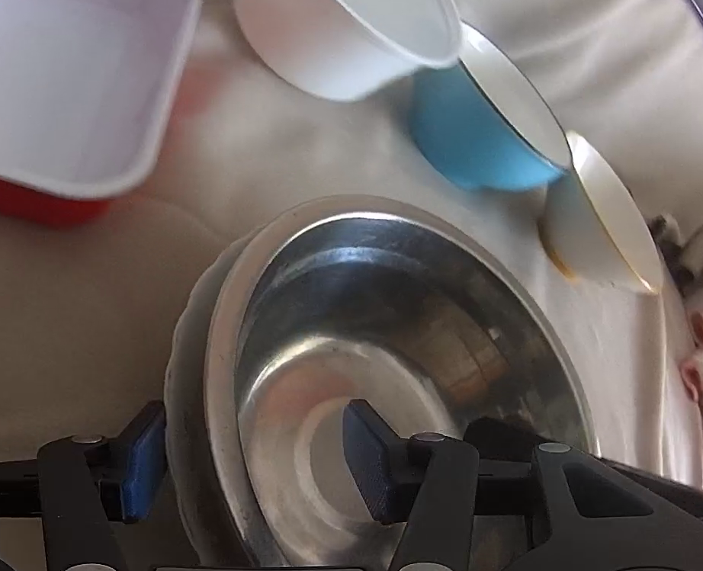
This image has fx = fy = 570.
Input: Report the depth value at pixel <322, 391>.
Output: approx. 19.9cm
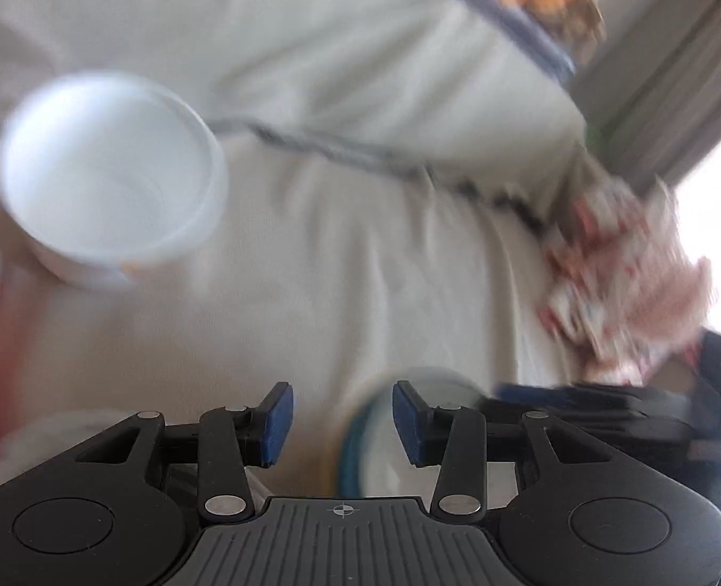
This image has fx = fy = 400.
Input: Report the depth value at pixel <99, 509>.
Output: approx. 5.1cm
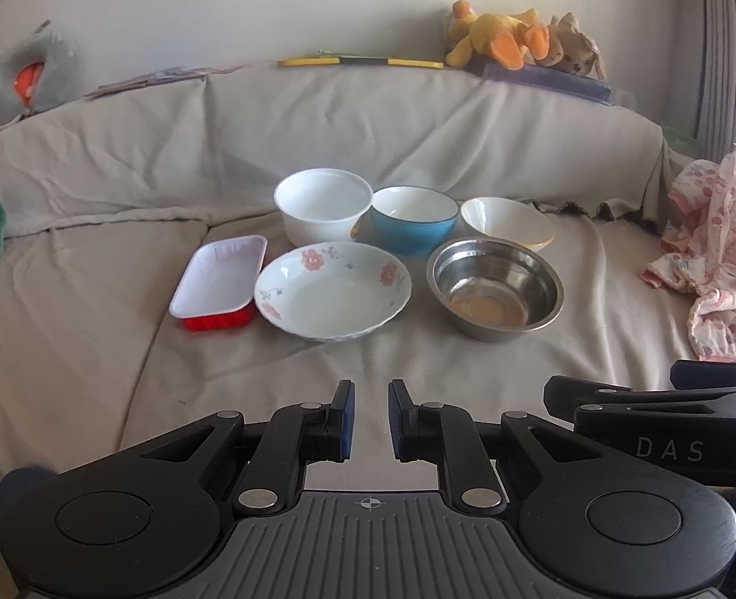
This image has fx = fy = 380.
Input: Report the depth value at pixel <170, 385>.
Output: approx. 37.6cm
